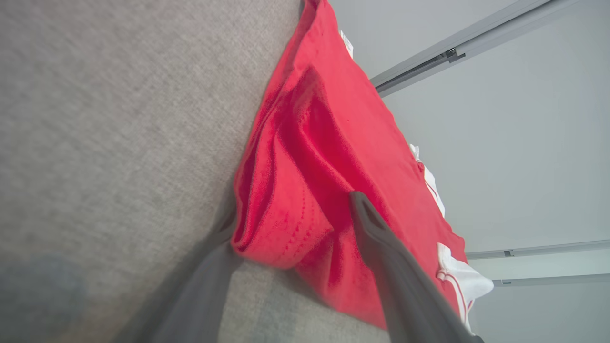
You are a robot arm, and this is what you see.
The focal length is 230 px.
How far back from the lens is the spot at pixel (280, 224), in millimetres? Format: JSON
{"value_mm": 87}

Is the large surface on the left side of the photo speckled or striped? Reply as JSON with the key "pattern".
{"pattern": "speckled"}

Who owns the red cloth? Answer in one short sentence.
The photo can't tell who owns it.

Depth of pixel (66, 56) from the viewer, in millimetres? Format: JSON
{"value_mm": 61}

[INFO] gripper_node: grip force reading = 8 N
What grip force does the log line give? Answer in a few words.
8 N

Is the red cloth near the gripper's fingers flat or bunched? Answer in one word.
Bunched

